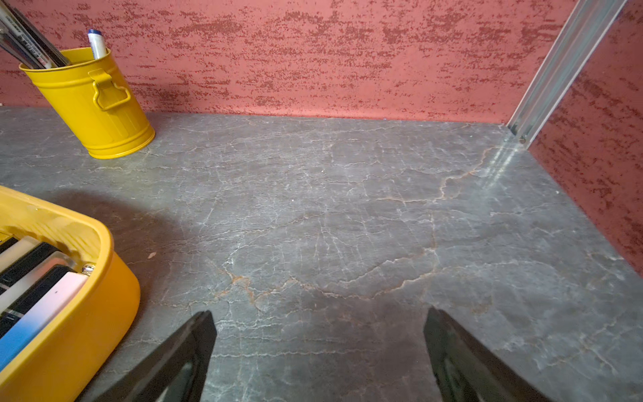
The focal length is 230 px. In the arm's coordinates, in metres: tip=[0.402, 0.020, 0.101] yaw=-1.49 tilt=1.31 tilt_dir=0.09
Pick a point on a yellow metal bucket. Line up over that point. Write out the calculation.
Yellow metal bucket: at (97, 104)
Spot straight below the gripper: (322, 380)
Error right in the picture ~ -0.283 m
Error up in the picture ~ 0.248 m
Picture right, in the arm's axes = (cos(yaw), sin(yaw)) = (cos(-1.49), sin(-1.49)) = (0.081, -0.997)
Picture up, in the arm's axes = (-sin(yaw), cos(yaw)) = (0.997, 0.081)
Move = error right * picture right + error up * picture up = -0.283 * (0.081, -0.997) + 0.248 * (0.997, 0.081) = (0.224, 0.302) m
Target = tip + move = (0.402, 0.020) + (0.224, 0.302) = (0.626, 0.322) m
Length of the move = sqrt(0.224**2 + 0.302**2) = 0.376 m
Lined up already (within 0.02 m)? 0.376 >= 0.02, so no
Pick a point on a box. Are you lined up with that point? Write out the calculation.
Box: at (87, 313)
Spot straight below the gripper: (322, 380)
Error right in the picture ~ -0.140 m
Error up in the picture ~ 0.018 m
Picture right, in the arm's axes = (cos(yaw), sin(yaw)) = (cos(-1.49), sin(-1.49)) = (0.081, -0.997)
Picture up, in the arm's axes = (-sin(yaw), cos(yaw)) = (0.997, 0.081)
Move = error right * picture right + error up * picture up = -0.140 * (0.081, -0.997) + 0.018 * (0.997, 0.081) = (0.007, 0.141) m
Target = tip + move = (0.402, 0.020) + (0.007, 0.141) = (0.409, 0.161) m
Length of the move = sqrt(0.007**2 + 0.141**2) = 0.141 m
Lined up (within 0.02 m)? 0.141 >= 0.02, so no
